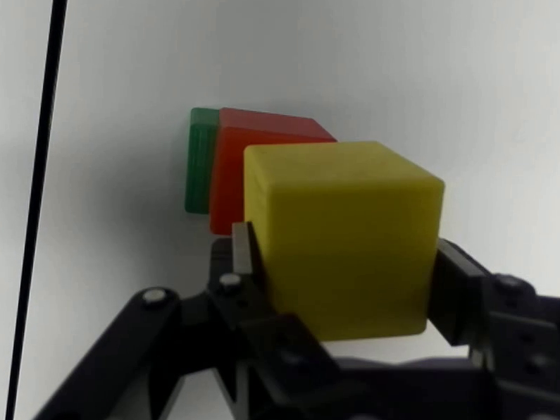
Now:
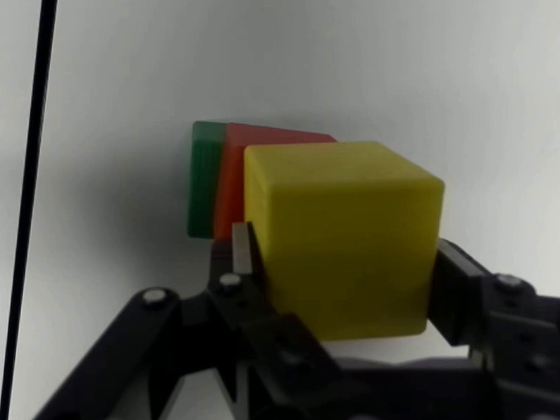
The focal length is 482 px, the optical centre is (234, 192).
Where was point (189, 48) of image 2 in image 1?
[188, 39]
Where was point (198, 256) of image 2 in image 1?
[197, 240]
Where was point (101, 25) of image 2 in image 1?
[106, 16]
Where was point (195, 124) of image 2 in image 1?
[192, 110]
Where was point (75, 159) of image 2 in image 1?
[81, 142]
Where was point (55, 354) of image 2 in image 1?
[62, 327]
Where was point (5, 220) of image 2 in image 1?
[16, 199]
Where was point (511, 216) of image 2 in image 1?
[497, 203]
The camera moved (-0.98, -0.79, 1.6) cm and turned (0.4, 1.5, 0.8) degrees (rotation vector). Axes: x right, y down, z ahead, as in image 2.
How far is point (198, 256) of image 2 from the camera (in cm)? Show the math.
In image 1: (197, 240)
Lens distortion: small
Without the rotation = (197, 240) rotated by (-0.4, -1.5, -0.8) degrees = (185, 244)
Parallax in x = 185 - 198 = -13 px
Pixels from centre = 185 - 234 = -49 px
Depth = (focal length · move right - pixels from centre · move ahead) / parallax = (482 · (-0.98) - (-49) · 1.6) / (-13) = (-472.36 - (-78.4)) / (-13) = -393.96 / (-13) = 30.3 cm
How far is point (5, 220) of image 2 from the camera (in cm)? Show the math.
In image 1: (16, 199)
Lens distortion: small
Without the rotation = (16, 199) rotated by (-0.4, -1.5, -0.8) degrees = (1, 206)
Parallax in y = 206 - 220 = -14 px
Pixels from centre = 206 - 192 = 14 px
Depth = (focal length · move down - pixels from centre · move ahead) / parallax = (482 · (-0.79) - 14 · 1.6) / (-14) = (-380.78 - 22.4) / (-14) = -403.18 / (-14) = 28.8 cm
